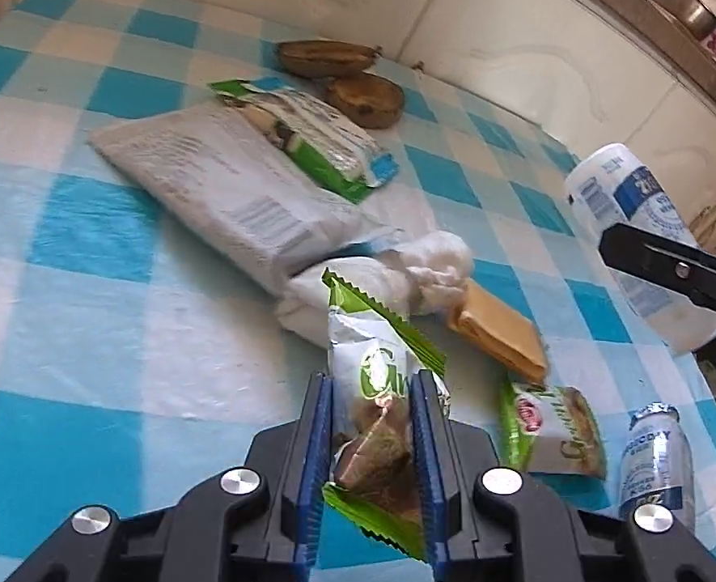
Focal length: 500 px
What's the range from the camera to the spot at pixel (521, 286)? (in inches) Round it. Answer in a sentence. The depth of the spot at pixel (521, 286) is 12 inches.
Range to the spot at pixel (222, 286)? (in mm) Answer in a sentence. The camera is separated from the spot at pixel (222, 286) by 209 millimetres.
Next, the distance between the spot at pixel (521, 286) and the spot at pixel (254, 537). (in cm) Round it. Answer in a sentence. The spot at pixel (521, 286) and the spot at pixel (254, 537) sit about 28 centimetres from each other.
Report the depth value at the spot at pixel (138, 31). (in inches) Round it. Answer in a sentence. The range from the camera to the spot at pixel (138, 31) is 12 inches.
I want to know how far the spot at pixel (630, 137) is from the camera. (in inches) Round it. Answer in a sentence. From the viewpoint of this photo, the spot at pixel (630, 137) is 25 inches away.
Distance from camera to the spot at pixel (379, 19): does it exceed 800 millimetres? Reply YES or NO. NO
